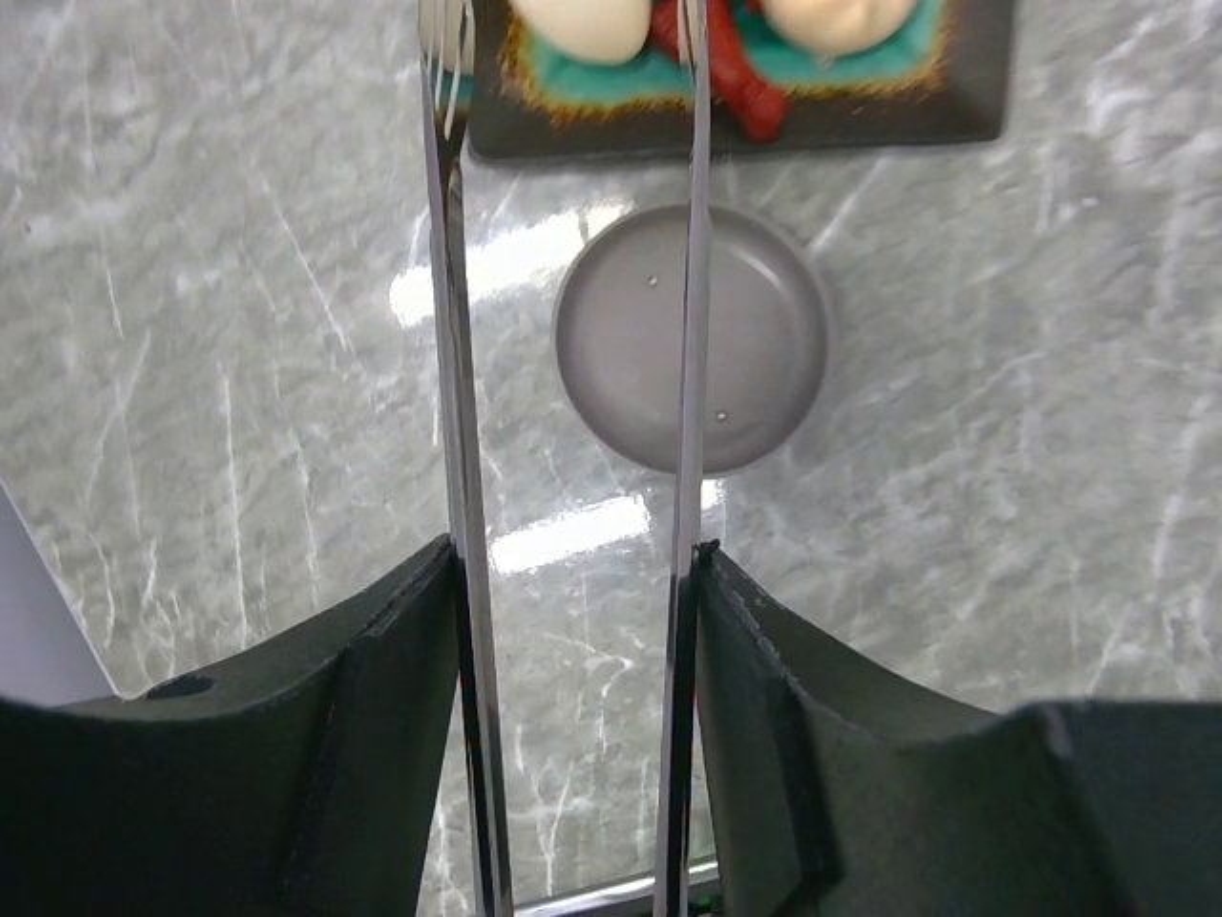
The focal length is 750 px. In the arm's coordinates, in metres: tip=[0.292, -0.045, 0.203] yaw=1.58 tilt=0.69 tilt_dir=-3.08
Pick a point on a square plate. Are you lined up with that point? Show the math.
Square plate: at (930, 86)
Going straight down, the gripper lands at: (616, 429)
Gap right in the image ≈ 0.118 m
Gap up in the image ≈ 0.134 m
Image right, in the arm's axes = (cos(yaw), sin(yaw)) = (cos(1.58), sin(1.58)) = (-0.009, 1.000)
Image up, in the arm's axes = (-sin(yaw), cos(yaw)) = (-1.000, -0.009)
Move = gap right × image right + gap up × image up = 0.118 × (-0.009, 1.000) + 0.134 × (-1.000, -0.009) = (-0.135, 0.117) m
New position = tip + move = (0.292, -0.045) + (-0.135, 0.117) = (0.157, 0.072) m
Length of the move = √((-0.135)² + 0.117²) = 0.179 m
Lined up (within 0.02 m)? 0.179 ≥ 0.02, so no
